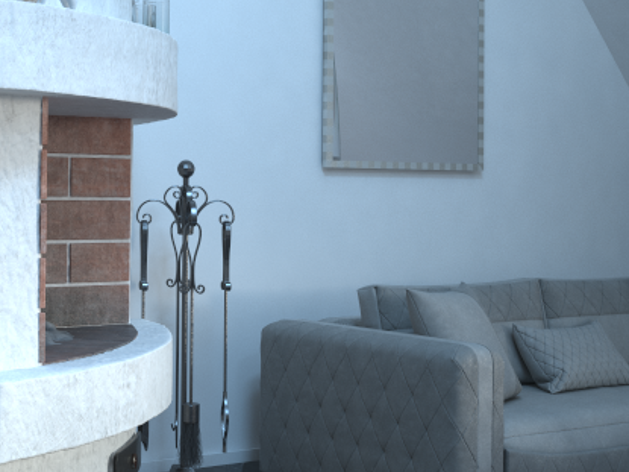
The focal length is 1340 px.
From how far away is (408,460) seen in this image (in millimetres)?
4760

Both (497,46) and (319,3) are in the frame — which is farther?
(497,46)

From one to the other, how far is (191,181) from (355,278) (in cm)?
98

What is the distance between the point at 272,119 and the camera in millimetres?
5695

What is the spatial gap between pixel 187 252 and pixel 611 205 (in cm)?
289

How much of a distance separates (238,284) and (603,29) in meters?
2.58

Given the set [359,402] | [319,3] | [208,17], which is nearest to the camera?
[359,402]

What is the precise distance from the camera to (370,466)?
4902mm

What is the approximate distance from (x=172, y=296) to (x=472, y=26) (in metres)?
2.05

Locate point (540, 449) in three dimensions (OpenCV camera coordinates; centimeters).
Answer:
(78, 74, 492)

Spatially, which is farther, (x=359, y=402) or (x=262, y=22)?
(x=262, y=22)

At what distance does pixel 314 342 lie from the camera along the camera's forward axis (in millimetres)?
5149

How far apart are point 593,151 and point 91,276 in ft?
11.0

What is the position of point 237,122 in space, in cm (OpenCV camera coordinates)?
(-32, -47, 558)

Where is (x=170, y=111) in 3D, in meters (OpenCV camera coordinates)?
(-0.45, -0.39, 4.16)

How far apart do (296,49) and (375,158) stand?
2.06 feet

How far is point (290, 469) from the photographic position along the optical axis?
526 centimetres

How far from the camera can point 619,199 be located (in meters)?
7.17

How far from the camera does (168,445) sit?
5.41 meters

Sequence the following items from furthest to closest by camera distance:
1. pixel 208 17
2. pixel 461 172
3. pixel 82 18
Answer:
pixel 461 172 > pixel 208 17 > pixel 82 18

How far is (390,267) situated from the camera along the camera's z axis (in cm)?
616

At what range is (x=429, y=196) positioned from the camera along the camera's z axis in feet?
20.7

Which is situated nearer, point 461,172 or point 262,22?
point 262,22
